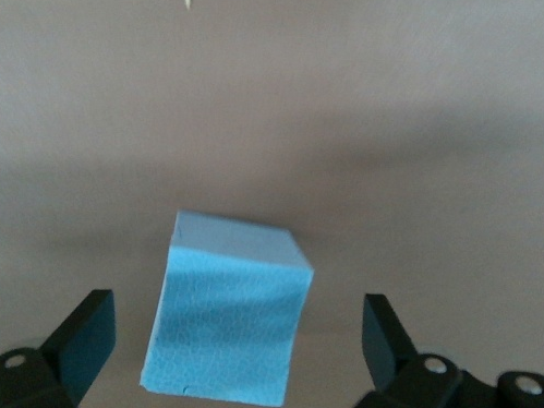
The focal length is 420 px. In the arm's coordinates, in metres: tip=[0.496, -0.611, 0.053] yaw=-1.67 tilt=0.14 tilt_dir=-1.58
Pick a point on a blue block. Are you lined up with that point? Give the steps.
Blue block: pixel (237, 282)
Spot straight below the gripper: (239, 318)
Offset right in the picture ≈ 0.000 m
Offset up in the picture ≈ 0.015 m
Picture right, in the arm's axes = (cos(yaw), sin(yaw)) = (cos(-1.67), sin(-1.67)) = (-0.099, -0.995)
Picture up, in the arm's axes = (-sin(yaw), cos(yaw)) = (0.995, -0.099)
Move = offset right · picture right + offset up · picture up = 0.000 · (-0.099, -0.995) + 0.015 · (0.995, -0.099) = (0.015, -0.001) m
Target = tip + move = (0.496, -0.611) + (0.015, -0.001) = (0.511, -0.612) m
Length of the move = √(0.015² + (-0.001)²) = 0.015 m
Lined up (within 0.02 m)? 0.015 < 0.02, so yes
